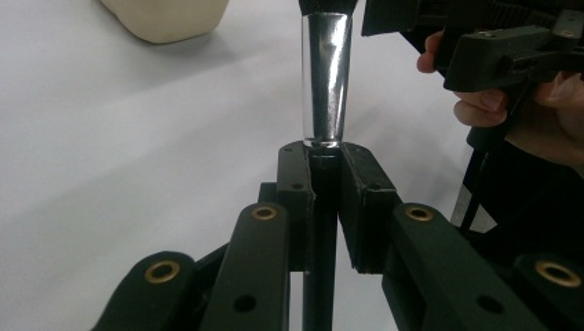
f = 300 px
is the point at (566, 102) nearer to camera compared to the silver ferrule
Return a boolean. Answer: False
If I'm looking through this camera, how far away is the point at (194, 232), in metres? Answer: 0.171
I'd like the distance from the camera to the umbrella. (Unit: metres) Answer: Can't see any umbrella
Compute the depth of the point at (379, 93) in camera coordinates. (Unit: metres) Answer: 0.348
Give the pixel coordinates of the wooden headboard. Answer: Not in view
